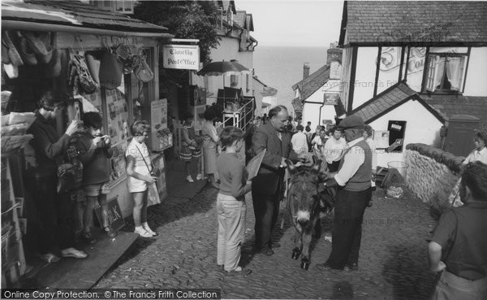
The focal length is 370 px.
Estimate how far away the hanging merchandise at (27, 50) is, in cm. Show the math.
Opposite edges: (19, 31), (32, 65)
Physical size ≈ 44.2 cm
Size in the image = sqrt((32 - 19)^2 + (65 - 31)^2) = 36 px
Distance from the camera = focal length * physical size / size in the image = 370 * 44.2 / 36 = 454.3 cm
